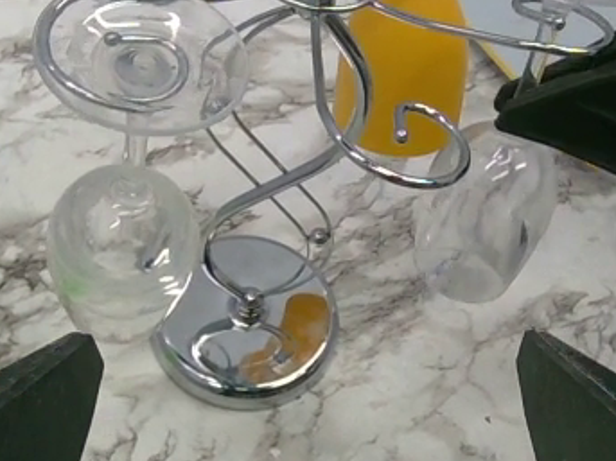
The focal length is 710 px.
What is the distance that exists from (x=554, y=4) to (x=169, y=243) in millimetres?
196

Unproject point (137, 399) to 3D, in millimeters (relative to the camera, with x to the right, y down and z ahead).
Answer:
(-123, 123, 511)

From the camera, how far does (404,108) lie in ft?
1.299

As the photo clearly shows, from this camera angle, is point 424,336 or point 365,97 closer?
point 365,97

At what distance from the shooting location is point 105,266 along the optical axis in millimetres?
312

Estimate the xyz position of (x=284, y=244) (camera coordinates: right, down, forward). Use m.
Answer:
(-0.019, 0.012, 0.588)

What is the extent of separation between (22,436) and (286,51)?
676 millimetres

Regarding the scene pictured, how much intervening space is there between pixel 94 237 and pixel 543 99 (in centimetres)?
20.9

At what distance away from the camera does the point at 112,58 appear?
0.771 feet

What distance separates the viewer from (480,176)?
341 mm

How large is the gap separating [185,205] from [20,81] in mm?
413

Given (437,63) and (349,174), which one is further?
(349,174)

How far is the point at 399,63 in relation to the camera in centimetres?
40.0

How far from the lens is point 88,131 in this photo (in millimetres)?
645

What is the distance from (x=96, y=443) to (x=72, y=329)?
91 millimetres

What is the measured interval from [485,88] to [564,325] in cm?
29.0

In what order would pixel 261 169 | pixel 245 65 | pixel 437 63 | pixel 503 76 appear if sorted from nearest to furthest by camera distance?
pixel 245 65 < pixel 437 63 < pixel 261 169 < pixel 503 76

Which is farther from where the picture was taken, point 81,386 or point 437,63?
point 437,63

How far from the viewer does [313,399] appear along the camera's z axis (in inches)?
20.99

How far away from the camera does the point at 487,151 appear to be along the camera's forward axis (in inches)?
13.45

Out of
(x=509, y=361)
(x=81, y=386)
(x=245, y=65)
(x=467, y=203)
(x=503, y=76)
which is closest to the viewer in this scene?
(x=81, y=386)

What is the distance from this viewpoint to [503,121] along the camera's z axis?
0.328 metres

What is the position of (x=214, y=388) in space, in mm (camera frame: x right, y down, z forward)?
(-67, 114, 508)
